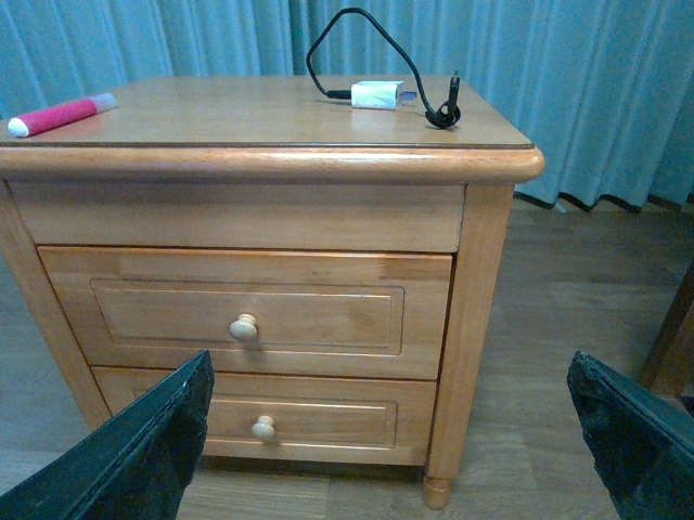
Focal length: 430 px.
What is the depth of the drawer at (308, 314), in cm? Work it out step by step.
Physical span ≈ 36.6 cm
Opposite edges: (64, 309), (444, 317)
Span in the image = √((444 - 64)² + (317 - 309)²) = 380 px
Depth = focal length · physical span / span in the image = 430 · 36.6 / 380 = 41.4 cm
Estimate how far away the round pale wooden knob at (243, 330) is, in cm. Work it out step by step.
Physical span ≈ 2.6 cm
Opposite edges: (243, 314), (243, 341)
Span in the image = 341 - 314 = 27 px
Depth = focal length · physical span / span in the image = 430 · 2.6 / 27 = 41.4 cm
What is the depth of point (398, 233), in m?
0.349
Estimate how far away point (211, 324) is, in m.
0.415
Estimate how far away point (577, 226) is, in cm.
125.5
